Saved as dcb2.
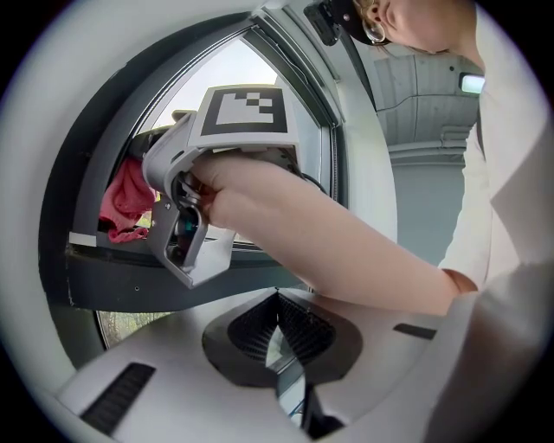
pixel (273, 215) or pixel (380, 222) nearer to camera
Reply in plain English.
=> Pixel (273, 215) is the nearer one.
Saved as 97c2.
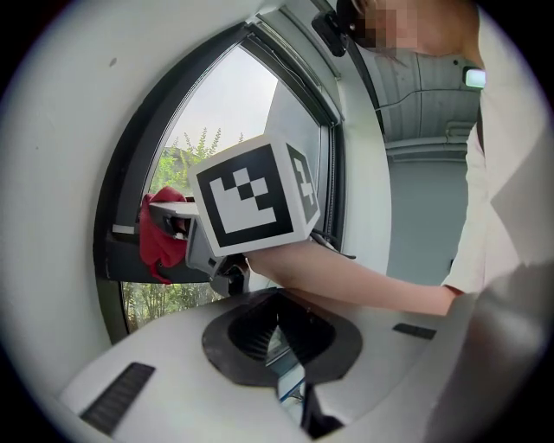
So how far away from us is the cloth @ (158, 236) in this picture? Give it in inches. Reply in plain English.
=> I'd say 5.5 inches.
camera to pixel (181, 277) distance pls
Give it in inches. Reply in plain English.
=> Maybe 7.3 inches.
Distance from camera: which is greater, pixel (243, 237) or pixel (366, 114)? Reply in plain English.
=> Probably pixel (366, 114).
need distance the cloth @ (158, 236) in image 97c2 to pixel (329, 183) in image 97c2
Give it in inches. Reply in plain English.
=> Best guess: 27.0 inches.
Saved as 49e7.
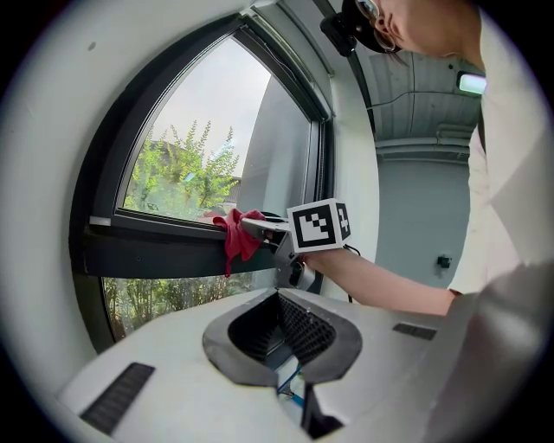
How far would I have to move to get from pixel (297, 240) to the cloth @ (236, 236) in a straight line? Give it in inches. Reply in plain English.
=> I'd say 5.3 inches.
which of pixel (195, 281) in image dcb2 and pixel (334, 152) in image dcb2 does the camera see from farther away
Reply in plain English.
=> I think pixel (334, 152) in image dcb2.
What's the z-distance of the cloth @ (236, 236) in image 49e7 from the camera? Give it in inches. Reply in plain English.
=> It's 10.0 inches away.
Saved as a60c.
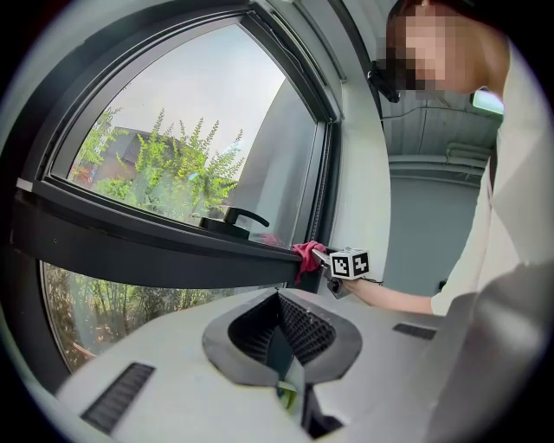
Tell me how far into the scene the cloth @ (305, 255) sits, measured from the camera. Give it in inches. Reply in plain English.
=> It's 17.4 inches away.
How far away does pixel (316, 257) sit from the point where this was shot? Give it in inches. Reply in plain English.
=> Approximately 16.6 inches.
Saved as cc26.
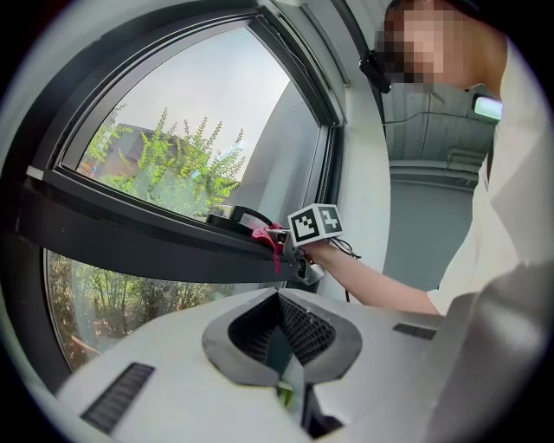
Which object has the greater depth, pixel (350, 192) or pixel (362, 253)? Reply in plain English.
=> Pixel (350, 192) sits farther back.
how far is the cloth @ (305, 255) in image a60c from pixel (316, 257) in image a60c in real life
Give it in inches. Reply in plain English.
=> ~1.6 inches
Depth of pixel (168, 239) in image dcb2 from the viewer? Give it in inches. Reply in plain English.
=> I'd say 3.8 inches.
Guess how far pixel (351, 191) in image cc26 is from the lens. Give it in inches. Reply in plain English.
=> Looks like 20.7 inches.
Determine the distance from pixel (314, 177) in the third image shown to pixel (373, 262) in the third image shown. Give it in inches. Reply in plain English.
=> Close to 19.0 inches.
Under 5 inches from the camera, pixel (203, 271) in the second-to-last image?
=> No
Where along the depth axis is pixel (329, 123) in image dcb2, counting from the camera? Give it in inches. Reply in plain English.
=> 24.4 inches.
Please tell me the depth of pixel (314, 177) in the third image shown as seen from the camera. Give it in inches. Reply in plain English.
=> 24.8 inches or so.
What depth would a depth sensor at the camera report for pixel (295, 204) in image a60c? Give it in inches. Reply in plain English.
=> That's 22.7 inches.
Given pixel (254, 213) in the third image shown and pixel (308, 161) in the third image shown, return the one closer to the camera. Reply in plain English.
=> Pixel (254, 213) in the third image shown is closer.
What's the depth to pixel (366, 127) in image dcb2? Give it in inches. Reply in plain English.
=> I'd estimate 22.2 inches.
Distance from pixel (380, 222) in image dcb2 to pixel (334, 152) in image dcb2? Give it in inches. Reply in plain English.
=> Estimated: 16.5 inches.
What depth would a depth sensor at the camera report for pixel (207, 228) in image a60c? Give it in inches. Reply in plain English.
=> It's 8.7 inches away.
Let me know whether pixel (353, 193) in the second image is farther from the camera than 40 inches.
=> No
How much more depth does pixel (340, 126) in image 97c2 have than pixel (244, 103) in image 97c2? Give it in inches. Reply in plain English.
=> by 11.9 inches
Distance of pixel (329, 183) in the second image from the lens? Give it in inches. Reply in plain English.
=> Estimated at 24.6 inches.
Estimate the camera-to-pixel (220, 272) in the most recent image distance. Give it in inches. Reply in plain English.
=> Roughly 8.8 inches from the viewpoint.
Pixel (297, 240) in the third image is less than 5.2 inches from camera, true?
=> No
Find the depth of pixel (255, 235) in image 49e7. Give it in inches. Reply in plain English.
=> Close to 9.1 inches.
